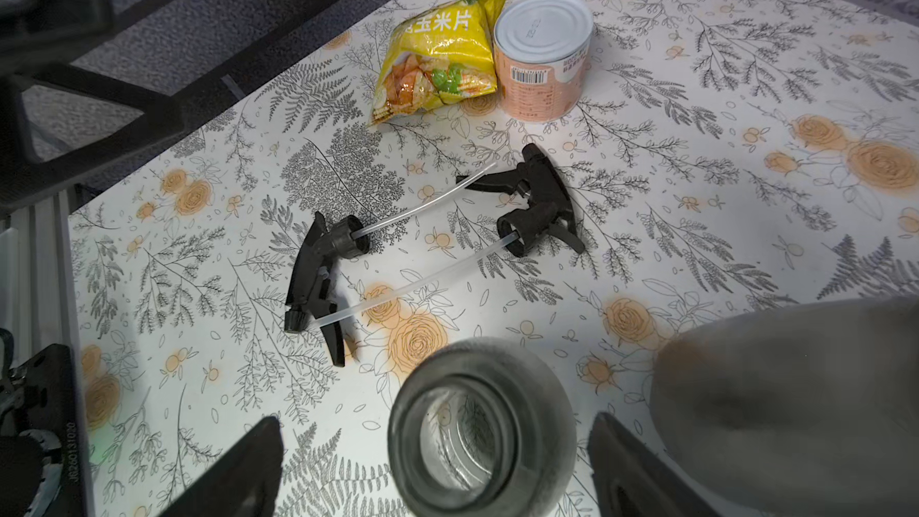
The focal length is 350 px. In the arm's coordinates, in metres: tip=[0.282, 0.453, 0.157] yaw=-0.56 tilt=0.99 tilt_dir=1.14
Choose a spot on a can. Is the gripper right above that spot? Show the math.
Can: at (543, 30)
Where the gripper would land: (478, 441)
Offset right in the image ≈ 0.071 m
Offset up in the image ≈ 0.261 m
Image right, in the arm's axes = (cos(yaw), sin(yaw)) = (cos(-0.56), sin(-0.56)) = (0.847, -0.531)
Image up, in the arm's axes = (-sin(yaw), cos(yaw)) = (0.531, 0.847)
Move = offset right × image right + offset up × image up = 0.071 × (0.847, -0.531) + 0.261 × (0.531, 0.847) = (0.199, 0.183) m
New position = tip + move = (0.282, 0.453) + (0.199, 0.183) = (0.481, 0.636) m
Distance to move = √(0.199² + 0.183²) = 0.270 m
Lined up (within 0.02 m)? 0.270 ≥ 0.02, so no
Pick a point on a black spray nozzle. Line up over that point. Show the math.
Black spray nozzle: at (533, 178)
Where the gripper would land: (478, 441)
Offset right in the image ≈ 0.054 m
Offset up in the image ≈ 0.165 m
Image right, in the arm's axes = (cos(yaw), sin(yaw)) = (cos(-0.56), sin(-0.56)) = (0.847, -0.531)
Image up, in the arm's axes = (-sin(yaw), cos(yaw)) = (0.531, 0.847)
Move = offset right × image right + offset up × image up = 0.054 × (0.847, -0.531) + 0.165 × (0.531, 0.847) = (0.133, 0.111) m
New position = tip + move = (0.282, 0.453) + (0.133, 0.111) = (0.415, 0.564) m
Distance to move = √(0.133² + 0.111²) = 0.173 m
Lined up to begin with (within 0.02 m)? 0.173 ≥ 0.02, so no
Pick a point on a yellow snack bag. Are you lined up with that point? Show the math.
Yellow snack bag: at (436, 71)
Where the gripper would land: (478, 441)
Offset right in the image ≈ -0.016 m
Offset up in the image ≈ 0.259 m
Image right, in the arm's axes = (cos(yaw), sin(yaw)) = (cos(-0.56), sin(-0.56)) = (0.847, -0.531)
Image up, in the arm's axes = (-sin(yaw), cos(yaw)) = (0.531, 0.847)
Move = offset right × image right + offset up × image up = -0.016 × (0.847, -0.531) + 0.259 × (0.531, 0.847) = (0.124, 0.228) m
New position = tip + move = (0.282, 0.453) + (0.124, 0.228) = (0.406, 0.681) m
Distance to move = √(0.124² + 0.228²) = 0.260 m
Lined up (within 0.02 m)? 0.260 ≥ 0.02, so no
